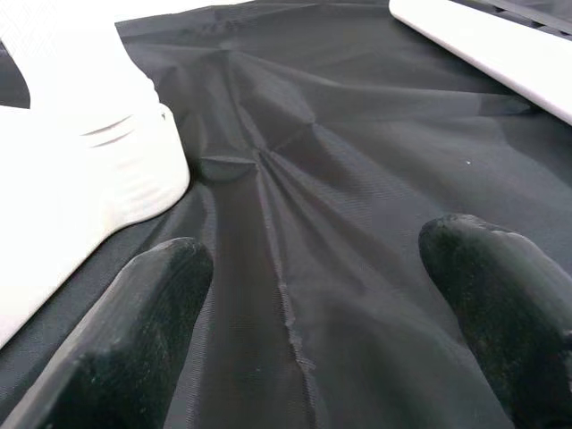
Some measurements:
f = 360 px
distance from camera to point (84, 291):
16.3cm.
distance from camera to point (39, 315):
15.5cm.
distance from camera to point (416, 175):
18.1cm.
distance from camera to point (83, 98):
15.6cm.
distance from camera to point (382, 285):
14.3cm.
